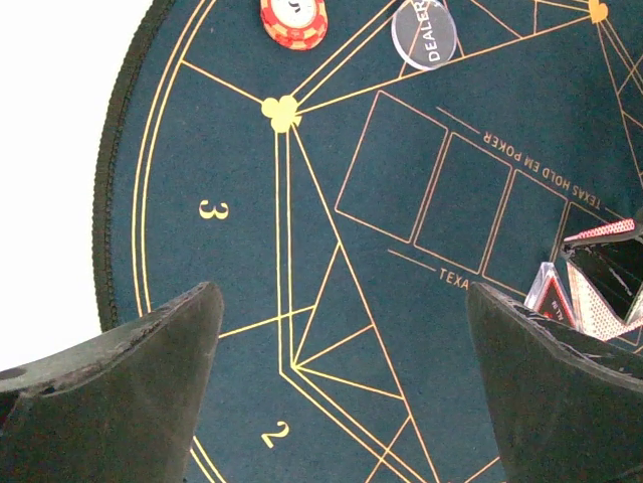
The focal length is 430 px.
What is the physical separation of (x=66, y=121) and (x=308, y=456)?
0.794ft

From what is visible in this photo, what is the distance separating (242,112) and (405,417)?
230 millimetres

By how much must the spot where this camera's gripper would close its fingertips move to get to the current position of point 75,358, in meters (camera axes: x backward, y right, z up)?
(0.061, -0.055, -0.005)

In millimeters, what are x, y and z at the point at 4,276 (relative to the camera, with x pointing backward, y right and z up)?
(-229, -162, -18)

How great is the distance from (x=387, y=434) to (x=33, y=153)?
27.2 centimetres

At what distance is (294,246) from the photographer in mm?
274

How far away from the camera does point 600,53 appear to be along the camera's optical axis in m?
0.35

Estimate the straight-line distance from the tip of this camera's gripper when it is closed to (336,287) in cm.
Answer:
13.4

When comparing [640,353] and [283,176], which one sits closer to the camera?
[283,176]

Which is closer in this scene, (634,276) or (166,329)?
(166,329)

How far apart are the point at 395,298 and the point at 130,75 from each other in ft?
0.69

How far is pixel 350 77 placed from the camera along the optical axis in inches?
11.20

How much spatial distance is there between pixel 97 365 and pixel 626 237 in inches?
11.97

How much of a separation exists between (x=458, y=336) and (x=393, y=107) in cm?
17.1

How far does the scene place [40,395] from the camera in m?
0.07

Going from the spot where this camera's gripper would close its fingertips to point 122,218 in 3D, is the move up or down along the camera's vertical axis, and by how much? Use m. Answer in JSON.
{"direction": "up", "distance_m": 0.031}

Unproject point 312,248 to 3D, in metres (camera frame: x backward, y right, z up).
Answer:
(-0.277, -0.005, -0.004)

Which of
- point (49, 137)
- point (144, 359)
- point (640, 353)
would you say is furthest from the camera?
point (640, 353)

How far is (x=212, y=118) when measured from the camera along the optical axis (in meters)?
0.26

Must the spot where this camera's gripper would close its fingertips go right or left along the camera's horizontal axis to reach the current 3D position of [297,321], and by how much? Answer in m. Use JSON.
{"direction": "left", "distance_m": 0.021}

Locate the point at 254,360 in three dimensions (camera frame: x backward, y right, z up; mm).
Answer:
(-266, -40, -73)

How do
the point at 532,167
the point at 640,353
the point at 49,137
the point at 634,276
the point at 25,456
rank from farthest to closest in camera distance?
the point at 640,353, the point at 532,167, the point at 634,276, the point at 49,137, the point at 25,456

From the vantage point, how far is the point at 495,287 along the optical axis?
1.055 feet

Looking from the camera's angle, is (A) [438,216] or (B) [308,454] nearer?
(B) [308,454]

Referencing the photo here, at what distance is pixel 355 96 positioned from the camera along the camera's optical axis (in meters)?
0.28

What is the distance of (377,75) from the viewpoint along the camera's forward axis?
11.42 inches

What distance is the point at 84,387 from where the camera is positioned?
77mm
